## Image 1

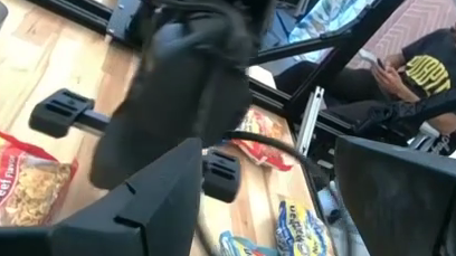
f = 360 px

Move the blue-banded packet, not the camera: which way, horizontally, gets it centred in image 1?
left
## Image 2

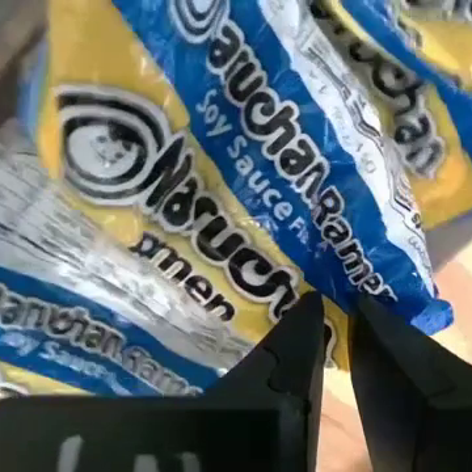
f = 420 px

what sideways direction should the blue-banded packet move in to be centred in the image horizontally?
right
